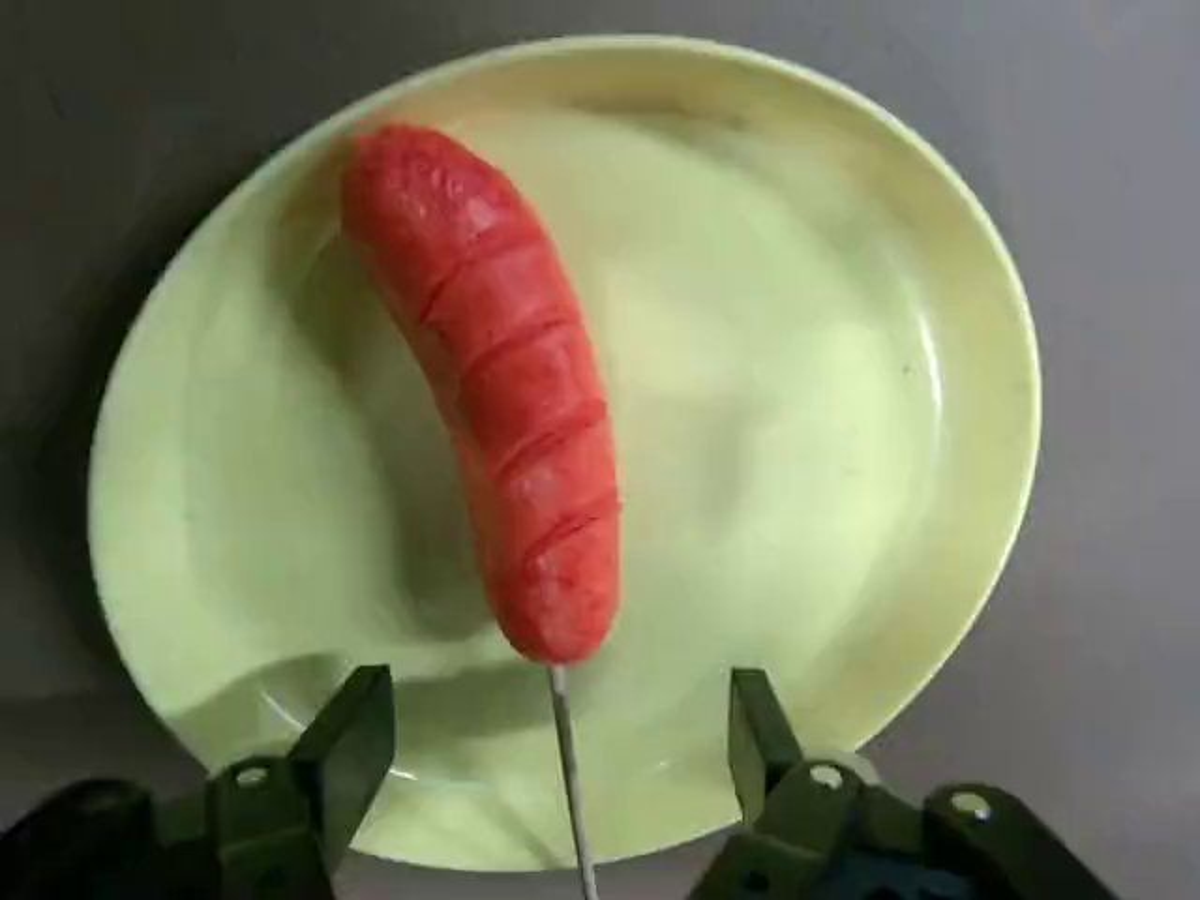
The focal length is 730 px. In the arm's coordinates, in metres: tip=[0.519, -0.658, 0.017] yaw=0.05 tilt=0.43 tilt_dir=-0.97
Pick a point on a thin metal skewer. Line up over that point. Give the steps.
Thin metal skewer: pixel (567, 769)
Spot straight below the gripper: (564, 696)
Offset right in the picture: about -0.001 m
Offset up in the picture: about -0.019 m
Picture right, in the arm's axes = (cos(yaw), sin(yaw)) = (cos(0.05), sin(0.05)) = (0.999, 0.050)
Picture up, in the arm's axes = (-sin(yaw), cos(yaw)) = (-0.050, 0.999)
Move = offset right * picture right + offset up * picture up = -0.001 * (0.999, 0.050) + (-0.019) * (-0.050, 0.999) = (0.000, -0.019) m
New position = tip + move = (0.519, -0.658) + (0.000, -0.019) = (0.519, -0.677) m
Distance to move = sqrt(0.000^2 + (-0.019)^2) = 0.019 m
Lined up already (within 0.02 m)? 0.019 < 0.02, so yes
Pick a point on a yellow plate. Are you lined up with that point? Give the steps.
Yellow plate: pixel (786, 411)
Spot straight below the gripper: (564, 696)
Offset right in the picture: about 0.055 m
Offset up in the picture: about 0.051 m
Picture right, in the arm's axes = (cos(yaw), sin(yaw)) = (cos(0.05), sin(0.05)) = (0.999, 0.050)
Picture up, in the arm's axes = (-sin(yaw), cos(yaw)) = (-0.050, 0.999)
Move = offset right * picture right + offset up * picture up = 0.055 * (0.999, 0.050) + 0.051 * (-0.050, 0.999) = (0.052, 0.054) m
New position = tip + move = (0.519, -0.658) + (0.052, 0.054) = (0.571, -0.604) m
Distance to move = sqrt(0.052^2 + 0.054^2) = 0.075 m
Lined up (within 0.02 m)? 0.075 >= 0.02, so no
